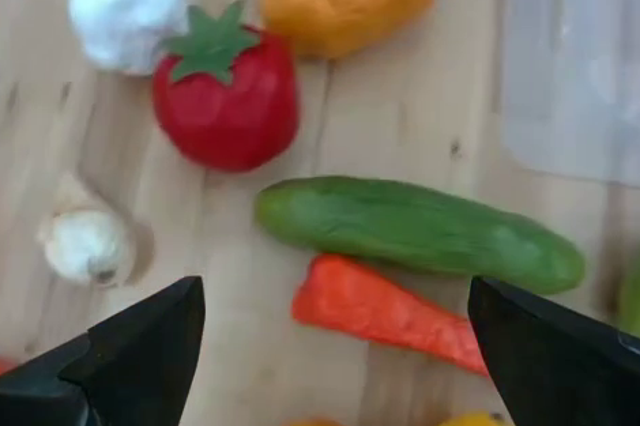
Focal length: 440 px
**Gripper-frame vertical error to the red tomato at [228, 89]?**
Up by 0.046 metres

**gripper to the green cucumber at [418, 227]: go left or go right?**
right

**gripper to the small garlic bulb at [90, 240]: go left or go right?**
left

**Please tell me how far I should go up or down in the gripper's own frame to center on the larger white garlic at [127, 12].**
Up by 0.078 metres

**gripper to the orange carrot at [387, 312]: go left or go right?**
right

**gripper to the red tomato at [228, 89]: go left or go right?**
left

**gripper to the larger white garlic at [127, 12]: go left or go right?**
left

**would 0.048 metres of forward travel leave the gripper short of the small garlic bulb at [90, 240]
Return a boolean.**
True

